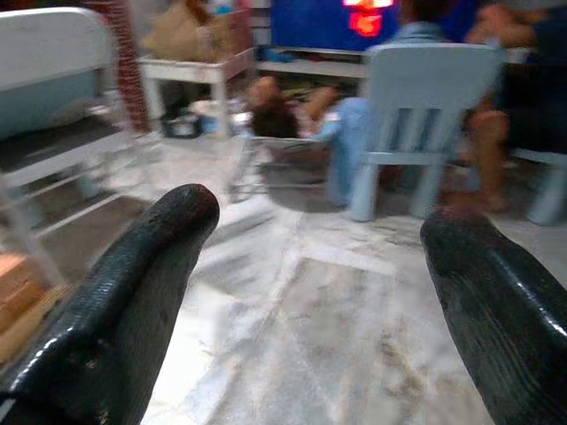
Query: Estimate how far from the lens the surface at (58,288) is. [cm] Leave out the unit.
Result: 110.1
Query: Give an estimate of the distance between the surface at (58,288) and the surface at (393,54). [cm] Leave out the unit.
Result: 120.8
Query: Quick one: depth of the surface at (322,338), in cm? Leave out the unit.
Result: 95.7
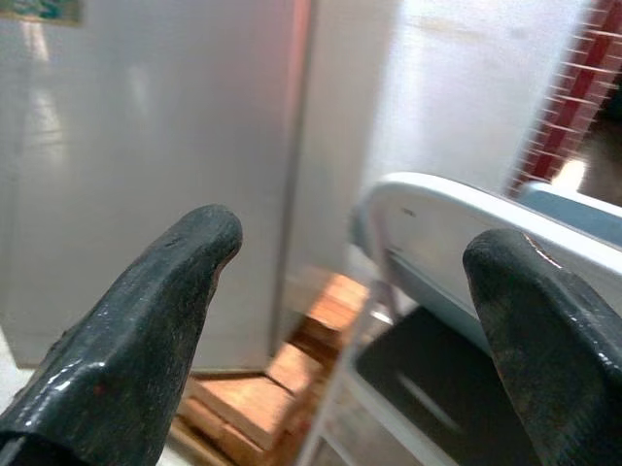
Query: Estimate how far from the lens the surface at (145,361) is. [cm] Leave out the unit.
Result: 6.1
Query: Give an estimate of the distance between the surface at (452,229) and the surface at (565,402). [cm] Leave out the unit.
Result: 31.5
Query: Quick one: depth of the surface at (298,28), in cm? Leave out the unit.
Result: 45.8
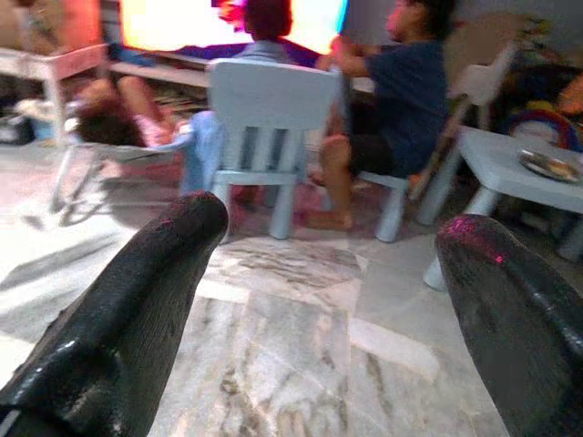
Query: Estimate how far from the lens the surface at (259,151) is. [cm] Leave out the unit.
Result: 115.6
Query: Give an estimate of the distance between the surface at (363,284) and the surface at (268,243). [cm] Leave out the unit.
Result: 37.0
Query: Quick one: depth of the surface at (285,302), in cm? Leave out the unit.
Result: 111.8
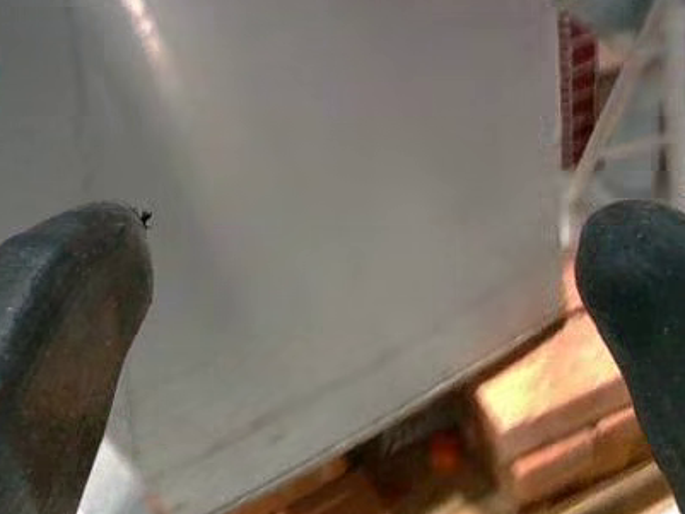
Query: Estimate how far from the lens the surface at (299,395) is. [cm] Leave out the unit.
Result: 66.9
Query: Give an estimate of the distance between the surface at (0,279) and the surface at (299,395). [cm] Leave out the unit.
Result: 61.1
Query: Quick one: depth of the surface at (45,239), in cm? Leave out the unit.
Result: 7.9
